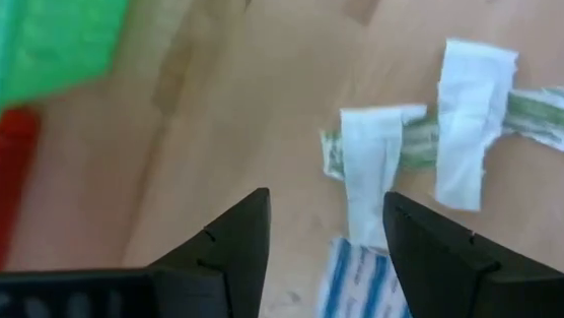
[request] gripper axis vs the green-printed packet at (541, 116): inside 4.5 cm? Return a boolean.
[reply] False
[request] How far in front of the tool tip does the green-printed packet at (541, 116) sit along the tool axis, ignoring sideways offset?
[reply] Roughly 17 mm.
